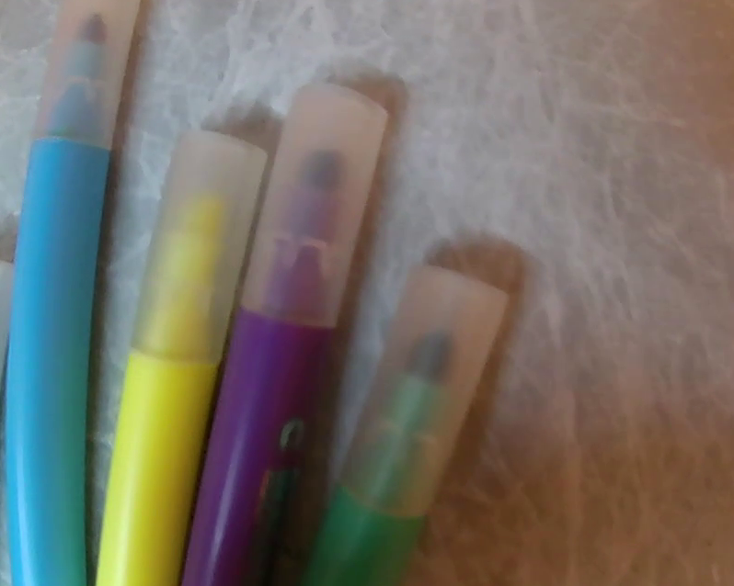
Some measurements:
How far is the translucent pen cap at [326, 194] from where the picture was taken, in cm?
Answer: Approximately 10.0 centimeters.
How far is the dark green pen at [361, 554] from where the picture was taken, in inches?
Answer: Approximately 3.5 inches.
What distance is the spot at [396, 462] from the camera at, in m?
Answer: Approximately 0.093 meters.
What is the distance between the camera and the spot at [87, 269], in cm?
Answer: Approximately 10.0 centimeters.
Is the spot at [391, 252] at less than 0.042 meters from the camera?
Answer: No.
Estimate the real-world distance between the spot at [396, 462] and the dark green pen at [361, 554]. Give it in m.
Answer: Approximately 0.015 meters.
